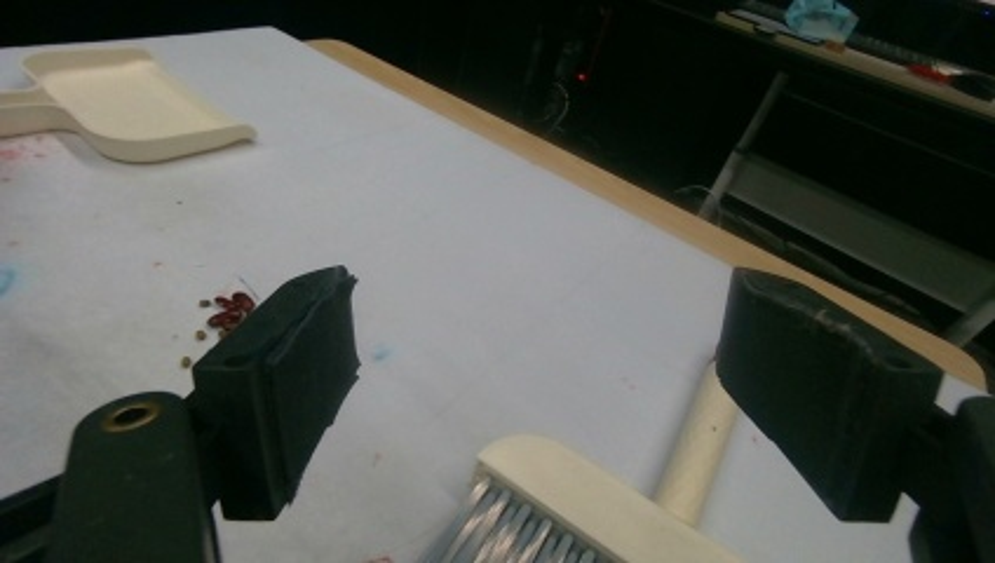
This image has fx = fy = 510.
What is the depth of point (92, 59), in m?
0.43
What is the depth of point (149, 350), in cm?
23.9
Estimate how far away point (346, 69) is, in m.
0.56
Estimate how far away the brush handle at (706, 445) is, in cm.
26.0
